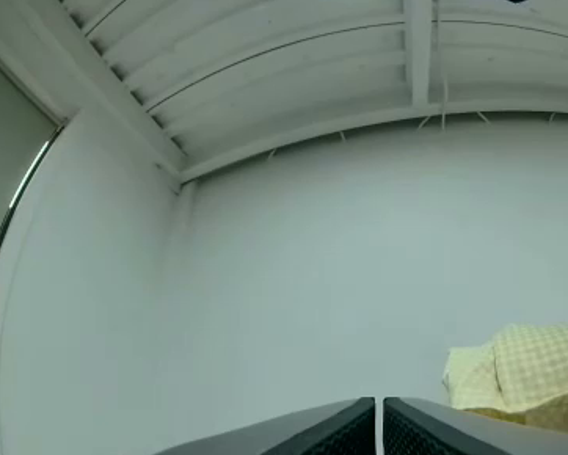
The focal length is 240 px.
(1) Please report the distance between the lens and point (x=396, y=203).
[a] 4.2 feet
[b] 2.7 feet
Solution: a
(2) What's the depth to point (x=350, y=116)?
[a] 5.1 feet
[b] 3.1 feet
Solution: a
(3) I'm checking: point (x=347, y=198) further than 3 feet from the camera?
[a] Yes
[b] No
Solution: a
(4) Please tell me the depth of point (x=160, y=284) as seen from the camera.
[a] 11.9 feet
[b] 5.5 feet
Solution: b
